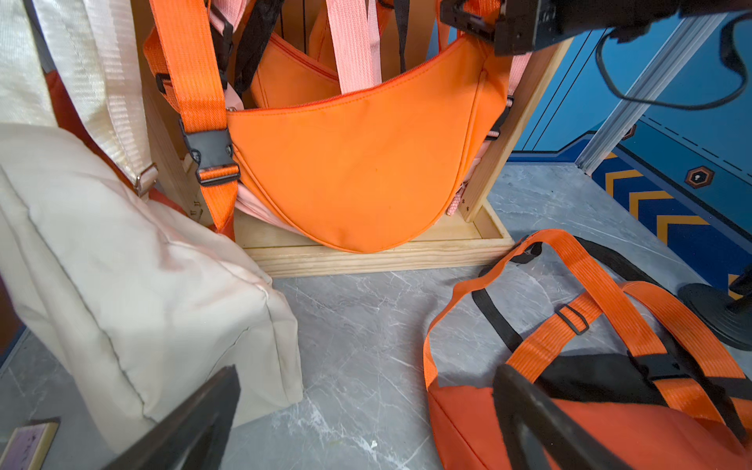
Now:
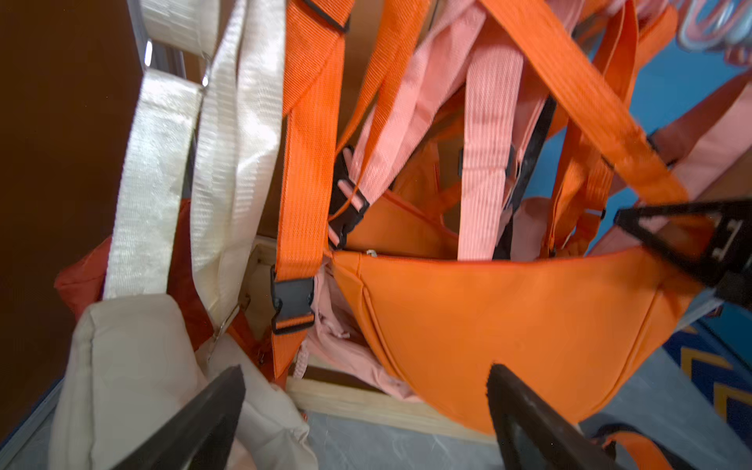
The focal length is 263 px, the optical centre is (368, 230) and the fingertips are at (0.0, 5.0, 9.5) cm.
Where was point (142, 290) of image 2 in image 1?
[27, 122]
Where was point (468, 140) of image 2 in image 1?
out of view
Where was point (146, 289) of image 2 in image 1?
[31, 121]
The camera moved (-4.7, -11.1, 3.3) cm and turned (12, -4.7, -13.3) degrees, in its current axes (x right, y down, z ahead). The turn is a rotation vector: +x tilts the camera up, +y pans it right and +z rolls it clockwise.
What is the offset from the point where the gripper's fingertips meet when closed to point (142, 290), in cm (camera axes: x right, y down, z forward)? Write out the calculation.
In image 1: (27, 122)
Lens distortion: small
With the camera's turn undone = (27, 122) rotated by (-12, 4.7, 13.3) degrees = (124, 128)
Shift in y = 128 - 290 = -162 px
Pixels from centre = 128 - 230 = -102 px
Depth = (focal length * move down - pixels from centre * move ahead) / shift = (263 * (-11.1) - (-102) * 3.3) / (-162) = (-2919.3 - (-336.6)) / (-162) = -2582.7 / (-162) = 15.9 cm
Right of the camera ≈ -13.6 cm
Down from the camera ≈ 3.4 cm
From the fingertips = (right, down, depth) - fingertips = (-13.6, 3.4, 15.9) - (0.0, 5.0, 9.5) = (-13.6, -1.6, 6.4) cm
Is that point where the fingertips would close? no
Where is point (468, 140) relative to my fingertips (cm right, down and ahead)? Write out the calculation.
In image 1: out of view, so can't triangulate
Estimated depth ≈ 22.4 cm
Right of the camera ≈ 8.6 cm
Down from the camera ≈ -7.2 cm
From the fingertips = (right, down, depth) - fingertips = (8.6, -7.2, 22.4) - (0.0, 5.0, 9.5) = (8.6, -12.2, 12.9) cm
Is that point where the fingertips would close? no
